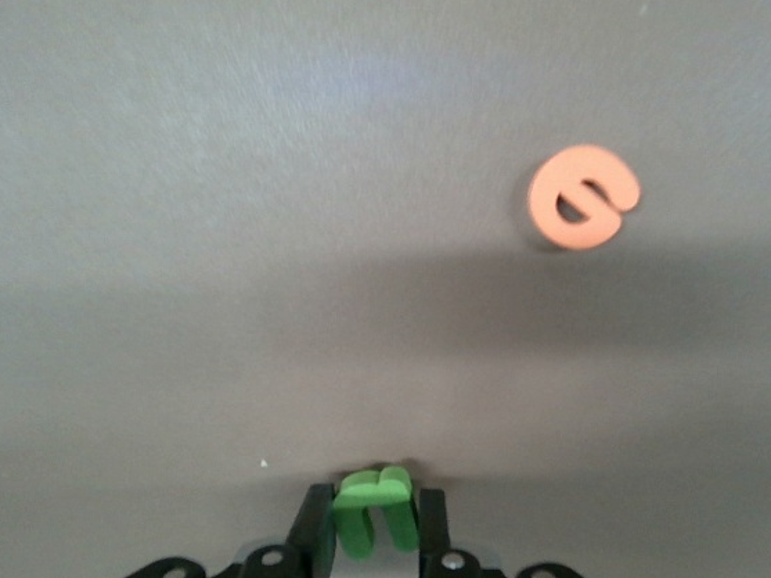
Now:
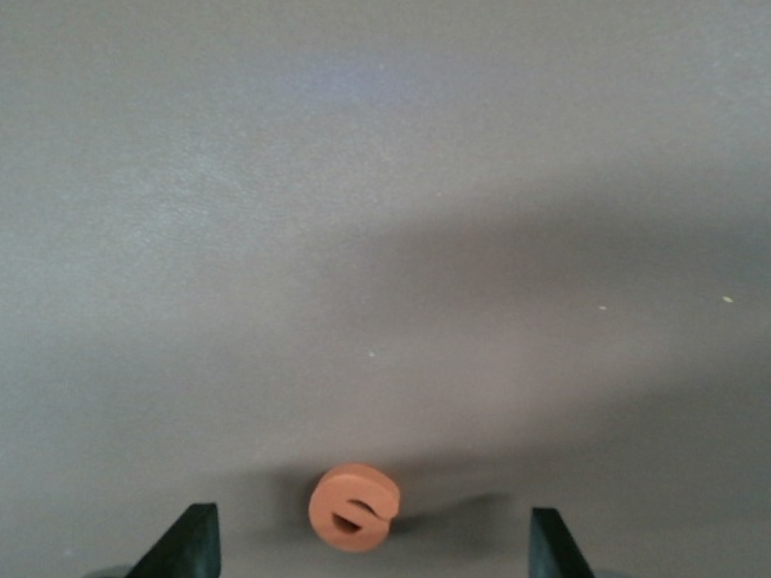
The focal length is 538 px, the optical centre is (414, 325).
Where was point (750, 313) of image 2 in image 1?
out of view
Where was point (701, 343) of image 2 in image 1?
out of view
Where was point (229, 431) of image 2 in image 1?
[445, 90]
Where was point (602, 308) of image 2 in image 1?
out of view
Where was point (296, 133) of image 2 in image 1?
out of view
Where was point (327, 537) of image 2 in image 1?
[544, 225]
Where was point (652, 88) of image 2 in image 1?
out of view
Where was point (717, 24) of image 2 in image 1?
out of view
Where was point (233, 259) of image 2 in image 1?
out of view
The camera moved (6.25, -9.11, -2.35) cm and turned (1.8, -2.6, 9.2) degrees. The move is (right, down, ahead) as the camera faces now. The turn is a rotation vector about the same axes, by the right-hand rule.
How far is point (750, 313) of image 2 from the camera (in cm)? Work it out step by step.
Same point in image 1: out of view, so can't triangulate
Depth ~ 14.6 cm
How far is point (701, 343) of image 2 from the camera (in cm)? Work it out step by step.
Same point in image 1: out of view, so can't triangulate
Depth ~ 14.9 cm
